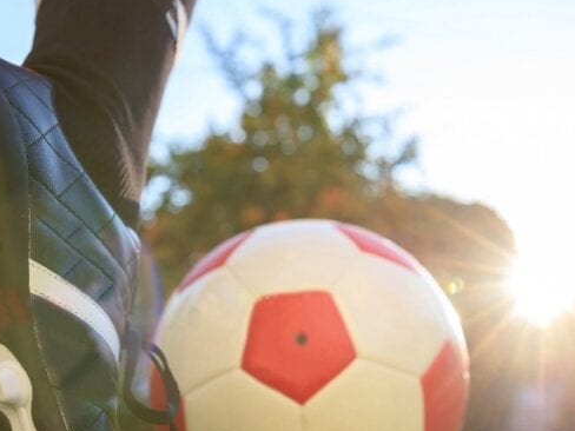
less depth (the black soccer cleat @ (5, 303) vs the soccer ball @ (312, 372)): The black soccer cleat.
point (84, 282) depth (from camera): 55.4 cm.
point (385, 309) depth from viewpoint: 87.4 cm.
point (88, 224) camera range: 56.4 cm.
the shoelace @ (167, 396) z-depth: 59.3 cm.
point (84, 241) distance from lens: 55.9 cm.
